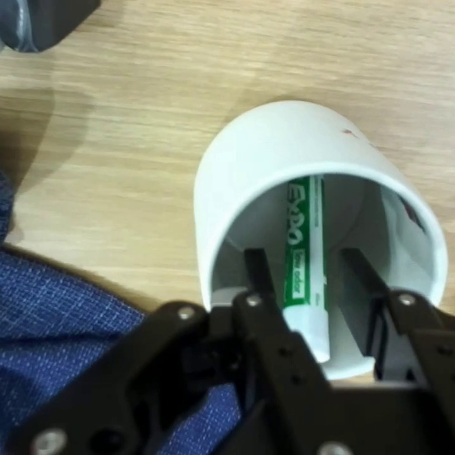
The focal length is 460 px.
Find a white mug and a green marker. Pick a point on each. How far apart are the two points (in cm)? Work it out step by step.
White mug: pixel (290, 139), depth ~ 17.3 cm
Green marker: pixel (304, 289), depth ~ 18.3 cm
Gap in the image plane ~ 5.8 cm
Depth gap = 18.3 - 17.3 = 1.0 cm
Straight-line distance = sqrt(gap in the image plane**2 + depth gap**2) = sqrt(5.8**2 + 1.0**2) = 5.9 cm
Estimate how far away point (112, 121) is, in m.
0.24
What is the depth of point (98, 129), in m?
0.25
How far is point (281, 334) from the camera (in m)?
0.10
